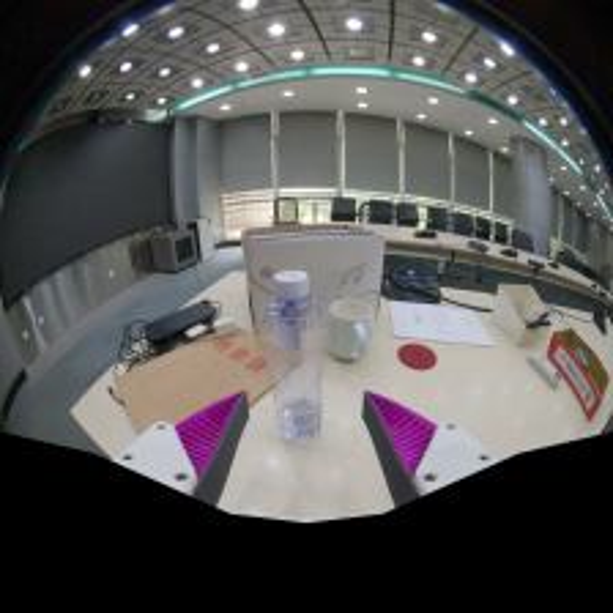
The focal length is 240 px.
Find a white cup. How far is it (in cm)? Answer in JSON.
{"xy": [351, 321], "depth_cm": 41.8}
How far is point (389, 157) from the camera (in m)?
4.296
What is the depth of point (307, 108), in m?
3.687
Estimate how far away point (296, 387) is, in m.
0.253
